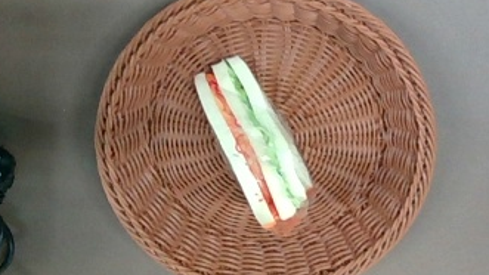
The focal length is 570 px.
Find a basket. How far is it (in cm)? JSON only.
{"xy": [152, 187], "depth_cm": 53.7}
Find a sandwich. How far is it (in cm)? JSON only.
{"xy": [254, 145], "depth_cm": 45.0}
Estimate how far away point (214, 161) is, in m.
0.540
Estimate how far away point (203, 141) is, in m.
0.535
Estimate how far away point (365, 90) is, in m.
0.524
